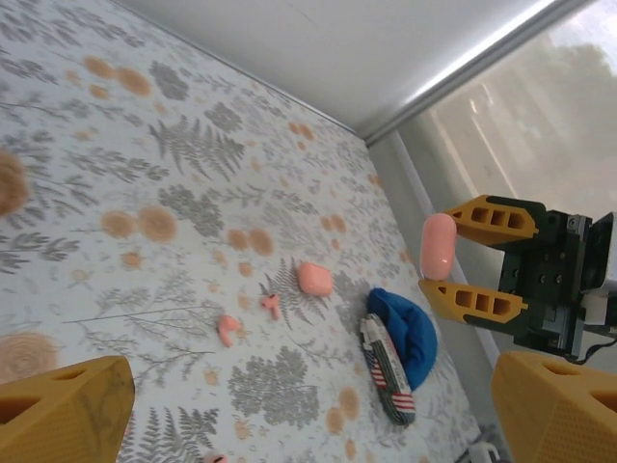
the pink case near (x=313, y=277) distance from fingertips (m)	0.43
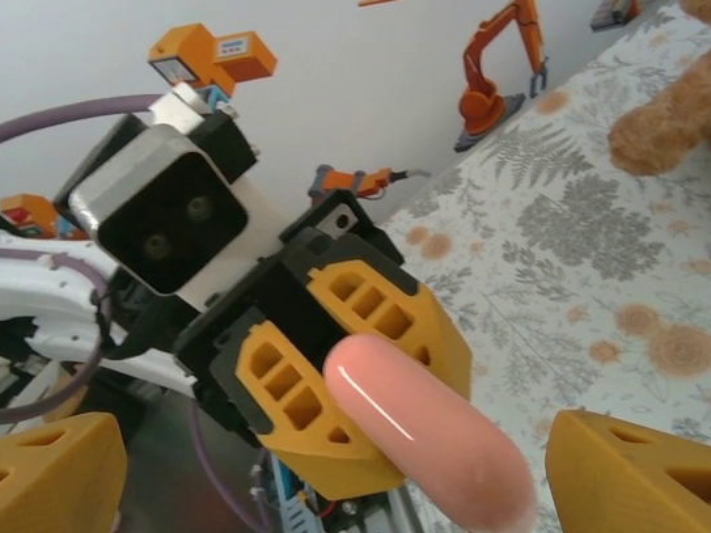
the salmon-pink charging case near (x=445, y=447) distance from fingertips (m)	0.03
